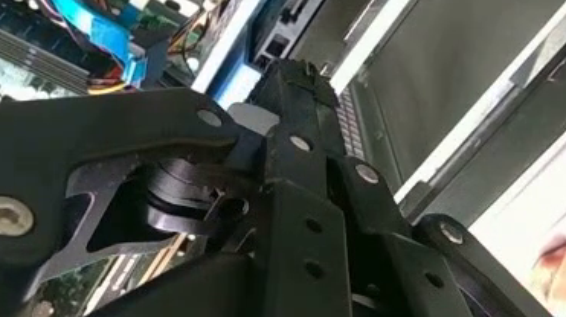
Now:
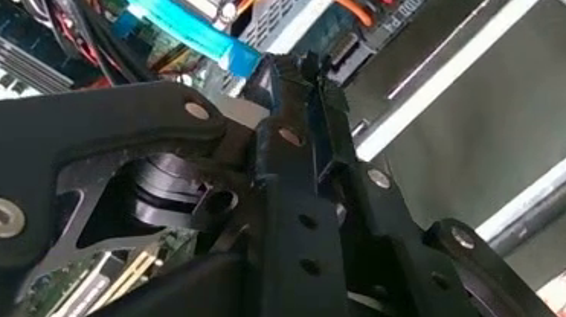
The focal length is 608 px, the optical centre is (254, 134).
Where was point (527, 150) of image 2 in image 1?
[489, 78]
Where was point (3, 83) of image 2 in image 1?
[34, 85]
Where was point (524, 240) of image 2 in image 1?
[478, 149]
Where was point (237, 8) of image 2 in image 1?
out of view
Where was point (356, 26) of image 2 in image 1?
out of view
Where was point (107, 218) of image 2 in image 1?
on the gripper
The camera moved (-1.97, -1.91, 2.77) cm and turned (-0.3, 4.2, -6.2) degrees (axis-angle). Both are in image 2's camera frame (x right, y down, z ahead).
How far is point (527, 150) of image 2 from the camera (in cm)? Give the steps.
In image 1: (489, 78)
Lens distortion: small
With the camera's turn undone = (489, 78) rotated by (0.3, -4.2, 6.2) degrees = (444, 99)
Parallax in x = 444 - 527 = -83 px
Pixels from centre = 444 - 254 = 190 px
Depth = (focal length * move right - pixels from centre * move ahead) / parallax = (608 * (-1.97) - 190 * 2.77) / (-83) = (-1197.76 - 526.3) / (-83) = -1724.06 / (-83) = 20.8 cm
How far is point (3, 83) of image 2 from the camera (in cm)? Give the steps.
In image 1: (34, 85)
Lens distortion: small
With the camera's turn undone = (34, 85) rotated by (0.3, -4.2, 6.2) degrees = (-11, 54)
Parallax in y = 54 - 83 = -29 px
Pixels from centre = 54 - 134 = -80 px
Depth = (focal length * move down - pixels from centre * move ahead) / parallax = (608 * (-1.91) - (-80) * 2.77) / (-29) = (-1161.28 - (-221.6)) / (-29) = -939.68 / (-29) = 32.4 cm
